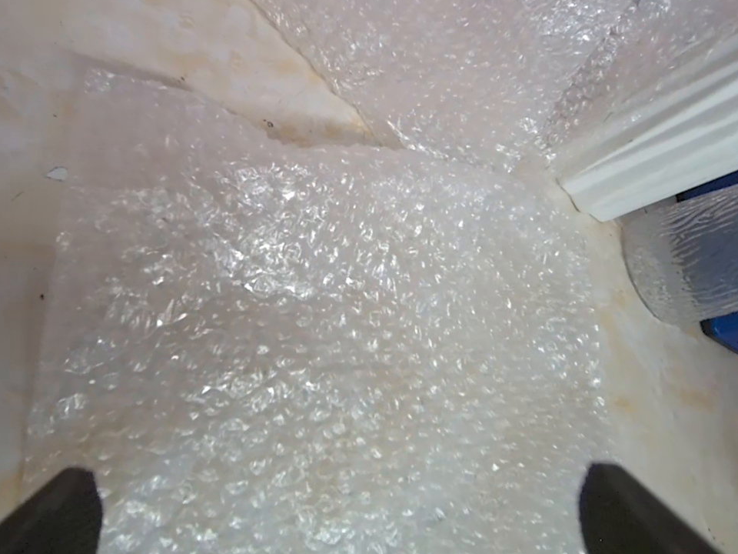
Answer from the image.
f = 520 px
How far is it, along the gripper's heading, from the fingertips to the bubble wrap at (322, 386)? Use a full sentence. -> Along where the gripper points, the separation between its tips and the bubble wrap at (322, 386) is 10 cm.
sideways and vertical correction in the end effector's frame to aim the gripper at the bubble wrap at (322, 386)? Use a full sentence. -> In the tool frame, pointing the fingers straight at the bubble wrap at (322, 386) calls for a shift of 1 cm to the left and 8 cm down.
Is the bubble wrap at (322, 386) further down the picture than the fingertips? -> No.
